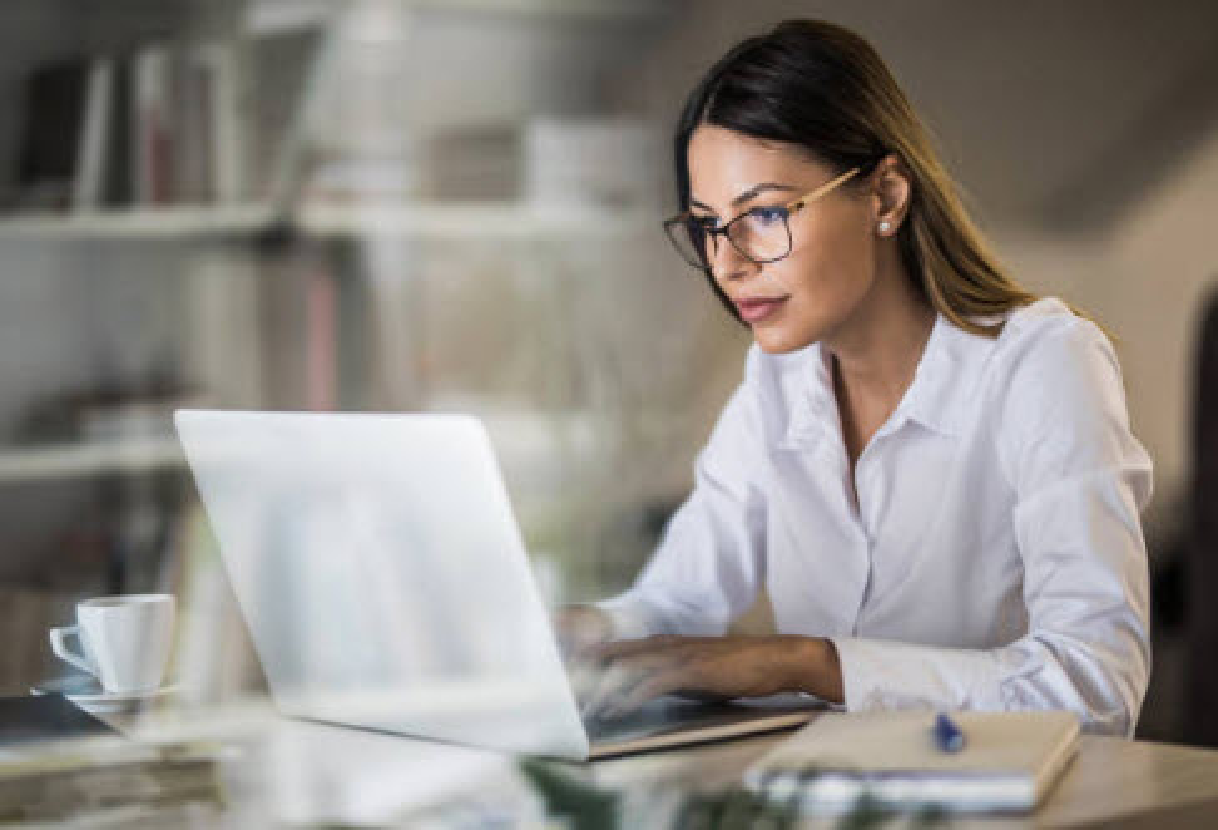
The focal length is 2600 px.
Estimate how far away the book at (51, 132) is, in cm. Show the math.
Endpoints: (59, 60), (41, 203)
Actual size ≈ 20.3 cm
Size in pixels = sqrt((59 - 41)^2 + (203 - 60)^2) = 144 px
Distance from the camera = focal length * actual size / size in pixels = 2600 * 20.3 / 144 = 366.5 cm
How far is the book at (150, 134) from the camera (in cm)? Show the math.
Endpoints: (149, 45), (152, 204)
Actual size ≈ 22.7 cm
Size in pixels = sqrt((152 - 149)^2 + (204 - 45)^2) = 159 px
Distance from the camera = focal length * actual size / size in pixels = 2600 * 22.7 / 159 = 371.2 cm
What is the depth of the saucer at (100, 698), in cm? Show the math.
Endpoints: (29, 688), (167, 701)
Actual size ≈ 10.9 cm
Size in pixels = sqrt((167 - 29)^2 + (701 - 688)^2) = 139 px
Distance from the camera = focal length * actual size / size in pixels = 2600 * 10.9 / 139 = 203.9 cm
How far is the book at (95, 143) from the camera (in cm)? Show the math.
Endpoints: (101, 57), (86, 211)
Actual size ≈ 21.9 cm
Size in pixels = sqrt((101 - 86)^2 + (211 - 57)^2) = 155 px
Distance from the camera = focal length * actual size / size in pixels = 2600 * 21.9 / 155 = 367.4 cm
